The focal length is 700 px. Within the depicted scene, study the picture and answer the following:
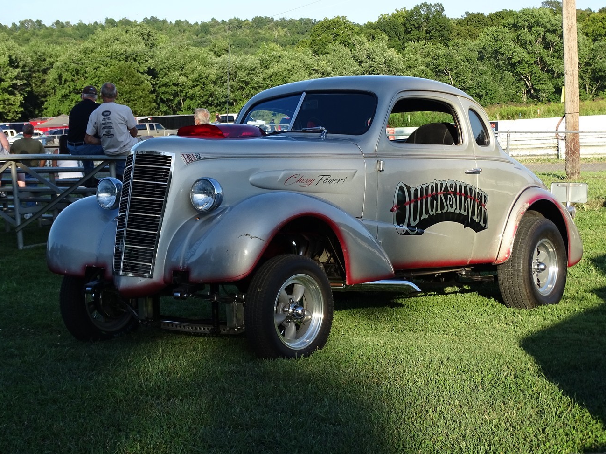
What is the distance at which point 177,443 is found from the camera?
314cm

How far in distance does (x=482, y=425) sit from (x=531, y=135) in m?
24.7

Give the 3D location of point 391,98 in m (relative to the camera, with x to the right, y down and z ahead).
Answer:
(0.69, -1.00, 5.42)

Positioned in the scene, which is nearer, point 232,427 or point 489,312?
point 232,427

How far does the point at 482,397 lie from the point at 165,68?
251ft

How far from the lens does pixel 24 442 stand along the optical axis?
10.4ft

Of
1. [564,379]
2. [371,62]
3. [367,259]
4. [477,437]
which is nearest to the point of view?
[477,437]

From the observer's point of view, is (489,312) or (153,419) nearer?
(153,419)

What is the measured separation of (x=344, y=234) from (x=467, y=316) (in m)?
1.71

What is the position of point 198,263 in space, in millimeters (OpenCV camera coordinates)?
(-610, 210, 4038)

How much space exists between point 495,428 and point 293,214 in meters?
1.70

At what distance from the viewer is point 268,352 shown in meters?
4.18

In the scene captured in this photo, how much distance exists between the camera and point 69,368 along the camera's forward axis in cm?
427

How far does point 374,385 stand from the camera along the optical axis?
3.90m

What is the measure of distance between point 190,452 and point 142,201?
178 centimetres

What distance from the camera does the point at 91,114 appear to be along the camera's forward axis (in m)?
9.34

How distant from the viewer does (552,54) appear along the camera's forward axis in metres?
64.8

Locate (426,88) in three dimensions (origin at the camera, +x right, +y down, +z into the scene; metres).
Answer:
(1.02, -1.14, 5.77)

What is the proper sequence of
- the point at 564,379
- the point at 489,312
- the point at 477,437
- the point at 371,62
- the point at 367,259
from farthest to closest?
1. the point at 371,62
2. the point at 489,312
3. the point at 367,259
4. the point at 564,379
5. the point at 477,437

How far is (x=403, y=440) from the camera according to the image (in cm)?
317

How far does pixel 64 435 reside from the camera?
3.24 m

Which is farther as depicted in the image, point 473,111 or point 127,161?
point 473,111

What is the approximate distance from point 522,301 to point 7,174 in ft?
33.0
